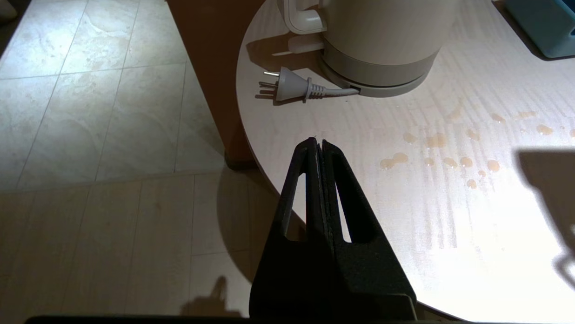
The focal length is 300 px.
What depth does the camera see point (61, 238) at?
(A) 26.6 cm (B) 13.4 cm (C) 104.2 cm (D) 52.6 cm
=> C
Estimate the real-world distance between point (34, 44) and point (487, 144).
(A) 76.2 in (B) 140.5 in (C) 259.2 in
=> A
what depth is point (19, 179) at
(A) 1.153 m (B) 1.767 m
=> A
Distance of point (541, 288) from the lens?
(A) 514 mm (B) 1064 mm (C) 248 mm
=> C
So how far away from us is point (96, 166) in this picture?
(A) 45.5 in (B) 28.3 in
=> A
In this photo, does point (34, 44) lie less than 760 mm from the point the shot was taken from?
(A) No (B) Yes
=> A
